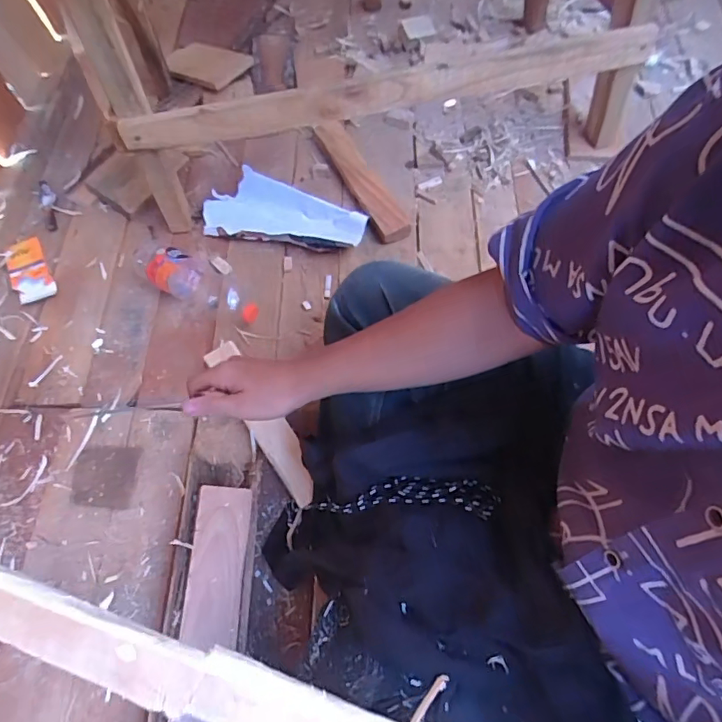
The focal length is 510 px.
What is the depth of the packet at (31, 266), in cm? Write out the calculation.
Endpoints: (17, 242), (40, 301)
Real size ≈ 9.8 cm
Apparent size = √((40 − 17)² + (301 − 242)²) = 63 px
Depth = focal length × real size / apparent size = 510 × 9.8 / 63 = 79.3 cm
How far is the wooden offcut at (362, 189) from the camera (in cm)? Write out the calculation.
Endpoints: (326, 122), (401, 240)
Real size ≈ 23.4 cm
Apparent size = √((401 − 326)² + (240 − 122)²) = 140 px
Depth = focal length × real size / apparent size = 510 × 23.4 / 140 = 85.2 cm
